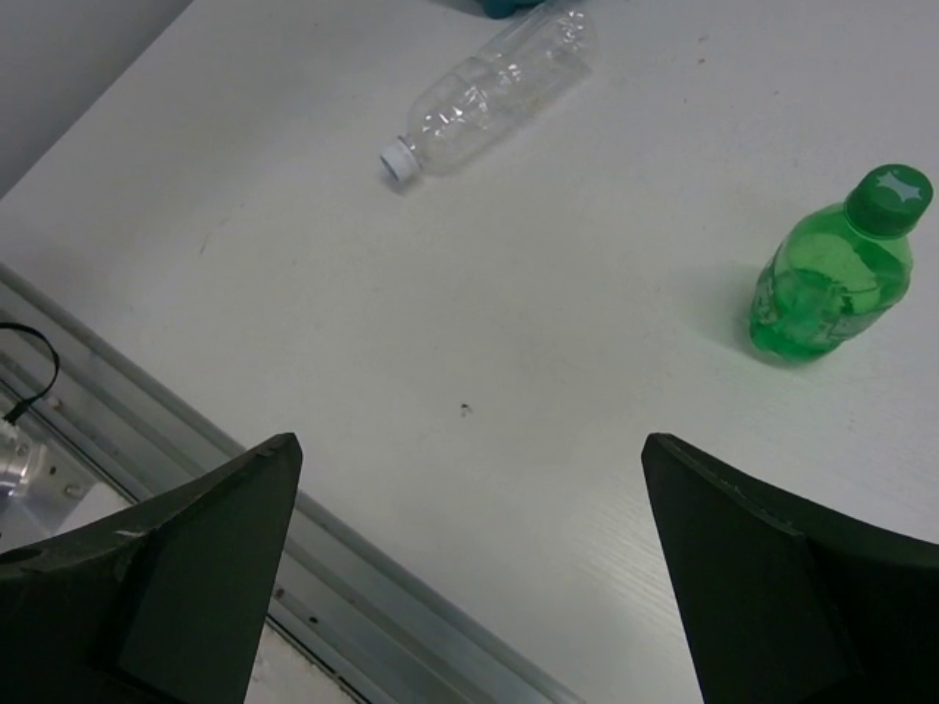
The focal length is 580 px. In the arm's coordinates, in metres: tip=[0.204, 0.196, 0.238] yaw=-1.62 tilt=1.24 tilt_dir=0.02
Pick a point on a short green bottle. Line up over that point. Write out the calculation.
Short green bottle: pixel (834, 272)
Spot straight below the gripper: (546, 538)
Offset right in the image ≈ 0.167 m
Offset up in the image ≈ 0.121 m
Image right, in the arm's axes = (cos(yaw), sin(yaw)) = (cos(-1.62), sin(-1.62)) = (-0.049, -0.999)
Image up, in the arm's axes = (-sin(yaw), cos(yaw)) = (0.999, -0.049)
Move = offset right × image right + offset up × image up = 0.167 × (-0.049, -0.999) + 0.121 × (0.999, -0.049) = (0.113, -0.173) m
New position = tip + move = (0.204, 0.196) + (0.113, -0.173) = (0.317, 0.023) m
Distance to move = √(0.113² + (-0.173)²) = 0.207 m
Lined up to begin with (within 0.02 m)? 0.207 ≥ 0.02, so no
